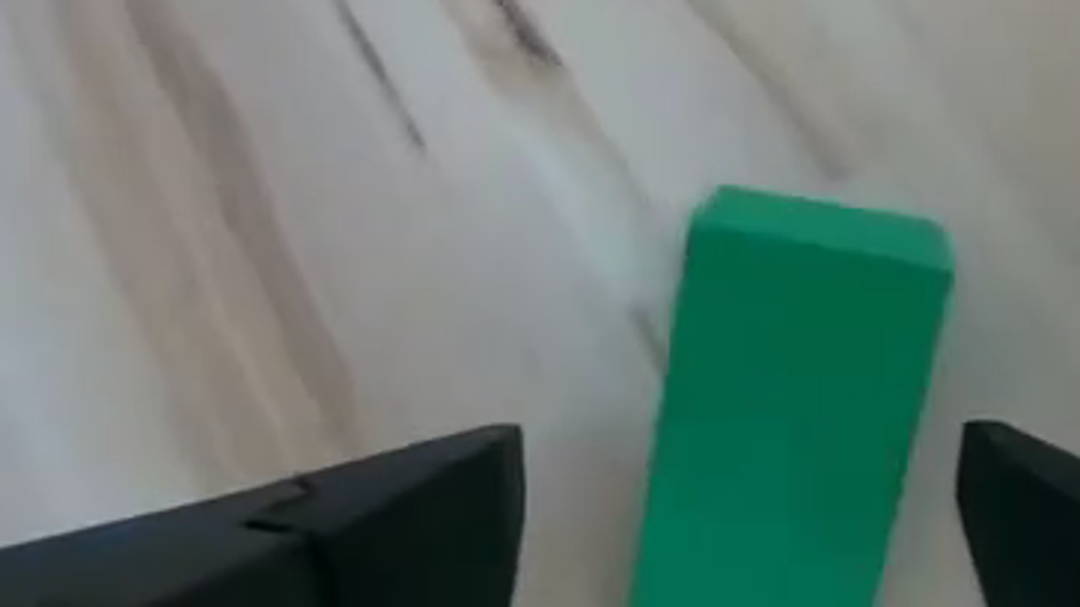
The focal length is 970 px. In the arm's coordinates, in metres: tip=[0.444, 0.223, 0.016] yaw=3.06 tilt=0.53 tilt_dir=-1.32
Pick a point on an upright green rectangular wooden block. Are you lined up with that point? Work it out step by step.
Upright green rectangular wooden block: at (783, 447)
Going straight down, the gripper lands at: (747, 468)
Error right in the picture ≈ 0.004 m
Error up in the picture ≈ 0.002 m
Picture right, in the arm's axes = (cos(yaw), sin(yaw)) = (cos(3.06), sin(3.06)) = (-0.997, 0.082)
Picture up, in the arm's axes = (-sin(yaw), cos(yaw)) = (-0.082, -0.997)
Move = error right × picture right + error up × picture up = 0.004 × (-0.997, 0.082) + 0.002 × (-0.082, -0.997) = (-0.004, -0.002) m
New position = tip + move = (0.444, 0.223) + (-0.004, -0.002) = (0.440, 0.221) m
Length of the move = √((-0.004)² + (-0.002)²) = 0.004 m
Lined up (within 0.02 m)? 0.004 < 0.02, so yes
